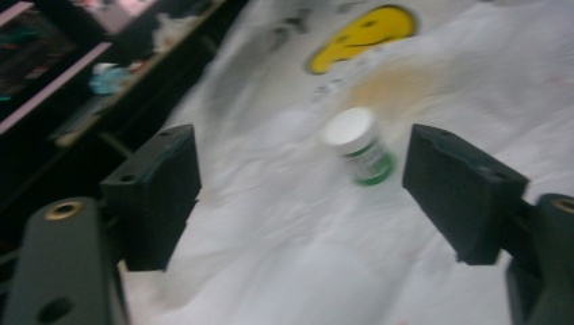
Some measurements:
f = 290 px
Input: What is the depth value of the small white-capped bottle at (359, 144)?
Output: 0.218 m from the camera.
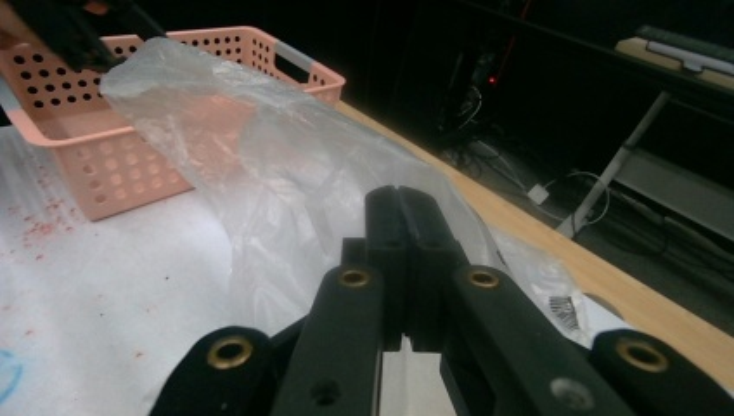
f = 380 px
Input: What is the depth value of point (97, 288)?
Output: 0.272 m from the camera.
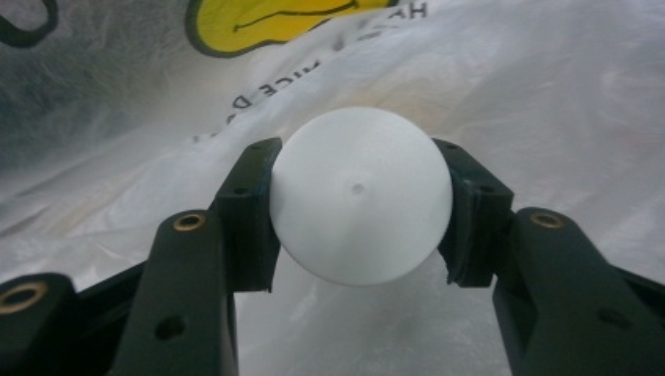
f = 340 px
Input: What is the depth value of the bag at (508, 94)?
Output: 0.200 m from the camera.
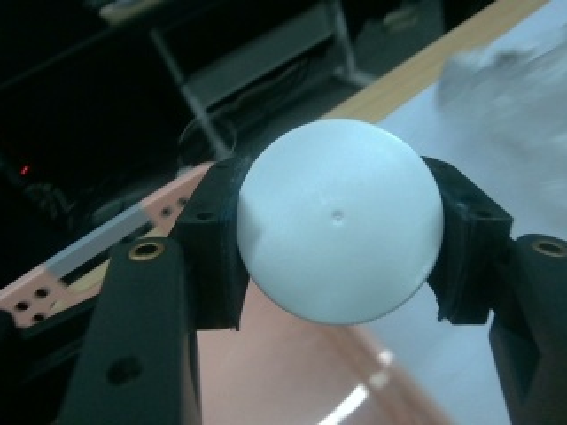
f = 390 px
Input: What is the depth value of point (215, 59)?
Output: 1.600 m from the camera.
